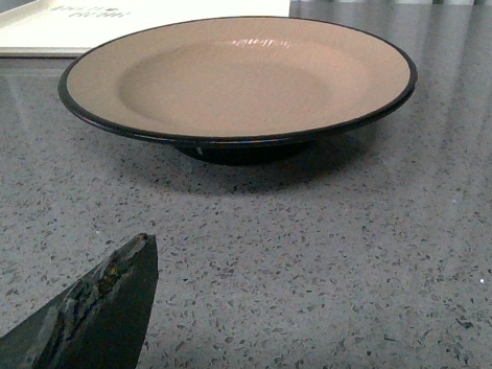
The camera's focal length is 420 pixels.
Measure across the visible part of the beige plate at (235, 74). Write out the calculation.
Actual span ~ 20.6 cm
Edge pixels: (59, 90), (414, 90)
Span in the image = 414 - 59 = 355 px
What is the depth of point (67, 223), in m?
0.208
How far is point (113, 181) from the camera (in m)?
0.239
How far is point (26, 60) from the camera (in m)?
0.433
